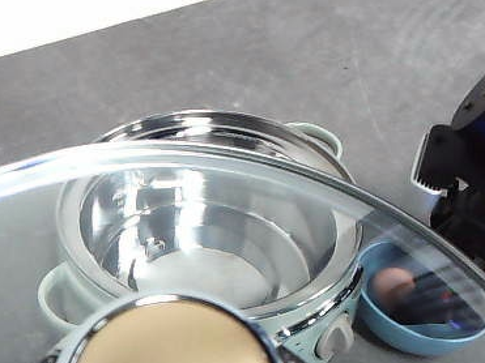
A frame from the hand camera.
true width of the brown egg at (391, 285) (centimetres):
3.5
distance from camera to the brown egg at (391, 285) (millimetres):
489
